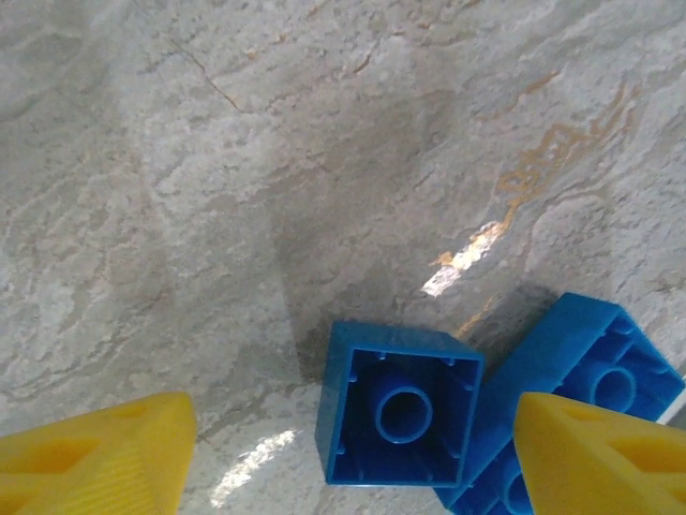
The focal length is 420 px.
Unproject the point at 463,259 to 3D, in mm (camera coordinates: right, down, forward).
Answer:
(32, 0, 115)

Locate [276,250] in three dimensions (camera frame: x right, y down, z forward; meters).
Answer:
(-0.018, -0.002, 0.105)

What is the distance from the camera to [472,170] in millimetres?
113

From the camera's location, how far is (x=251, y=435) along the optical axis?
10.9 cm

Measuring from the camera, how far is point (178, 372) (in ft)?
0.338

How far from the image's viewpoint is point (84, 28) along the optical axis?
91 mm

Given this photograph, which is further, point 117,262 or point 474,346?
point 474,346

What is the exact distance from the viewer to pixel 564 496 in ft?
0.239

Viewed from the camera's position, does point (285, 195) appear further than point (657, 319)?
No

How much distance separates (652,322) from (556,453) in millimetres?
82

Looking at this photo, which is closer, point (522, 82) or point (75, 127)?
point (75, 127)

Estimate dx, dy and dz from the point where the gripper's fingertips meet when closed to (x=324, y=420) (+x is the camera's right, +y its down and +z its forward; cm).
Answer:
(-0.7, 0.4, 0.8)

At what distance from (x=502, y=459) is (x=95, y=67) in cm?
13.3

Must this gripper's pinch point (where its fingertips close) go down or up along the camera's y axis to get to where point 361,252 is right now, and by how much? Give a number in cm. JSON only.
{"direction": "up", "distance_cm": 3.6}

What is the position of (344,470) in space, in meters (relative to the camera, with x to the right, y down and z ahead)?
(-0.001, 0.046, 0.091)

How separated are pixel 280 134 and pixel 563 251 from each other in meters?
0.086

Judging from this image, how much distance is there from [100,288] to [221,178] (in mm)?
38

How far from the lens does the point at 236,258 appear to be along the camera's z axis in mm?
103

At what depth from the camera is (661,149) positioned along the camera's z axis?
0.125 meters

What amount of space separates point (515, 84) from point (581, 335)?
68 mm

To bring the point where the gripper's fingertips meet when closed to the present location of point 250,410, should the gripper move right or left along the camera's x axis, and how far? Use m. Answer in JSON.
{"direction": "left", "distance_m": 0.026}

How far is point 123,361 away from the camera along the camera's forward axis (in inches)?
3.94

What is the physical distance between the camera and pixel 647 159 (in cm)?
12.4

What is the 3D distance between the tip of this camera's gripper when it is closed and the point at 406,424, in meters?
0.013
